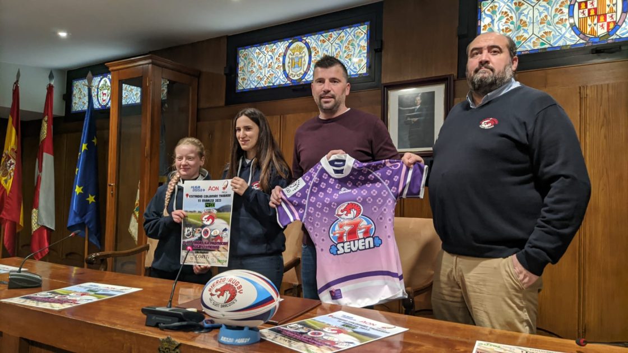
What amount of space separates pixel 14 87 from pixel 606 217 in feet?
21.0

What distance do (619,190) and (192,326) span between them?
301 cm

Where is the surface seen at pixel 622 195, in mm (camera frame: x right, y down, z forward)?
(2066, 126, 3074)

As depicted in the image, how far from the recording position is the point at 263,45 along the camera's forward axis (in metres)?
4.80

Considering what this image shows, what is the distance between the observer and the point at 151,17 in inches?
180

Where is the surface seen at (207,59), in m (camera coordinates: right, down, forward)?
(-1.20, -1.32, 5.18)

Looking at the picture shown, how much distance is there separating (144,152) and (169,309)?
12.2 ft

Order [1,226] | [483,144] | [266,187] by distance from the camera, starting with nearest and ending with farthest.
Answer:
[483,144]
[266,187]
[1,226]

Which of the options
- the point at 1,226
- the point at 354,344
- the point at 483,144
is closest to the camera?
the point at 354,344

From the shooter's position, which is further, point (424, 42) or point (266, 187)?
point (424, 42)

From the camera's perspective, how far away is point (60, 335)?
1429 millimetres

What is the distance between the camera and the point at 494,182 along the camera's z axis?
1.75 metres

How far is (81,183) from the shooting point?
5.46 metres

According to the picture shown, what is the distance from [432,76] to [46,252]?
5389mm

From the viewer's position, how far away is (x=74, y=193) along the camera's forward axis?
5.50m

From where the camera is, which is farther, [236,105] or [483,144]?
[236,105]

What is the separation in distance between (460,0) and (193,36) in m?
2.88

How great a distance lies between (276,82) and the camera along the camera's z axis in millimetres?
4699

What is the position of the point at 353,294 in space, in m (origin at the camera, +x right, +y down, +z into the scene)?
(0.18, 0.54, 2.09)

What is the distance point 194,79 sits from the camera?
517 cm

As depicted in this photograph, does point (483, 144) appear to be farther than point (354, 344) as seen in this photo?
Yes

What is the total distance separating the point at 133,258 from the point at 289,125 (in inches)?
87.6

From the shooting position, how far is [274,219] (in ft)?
7.29
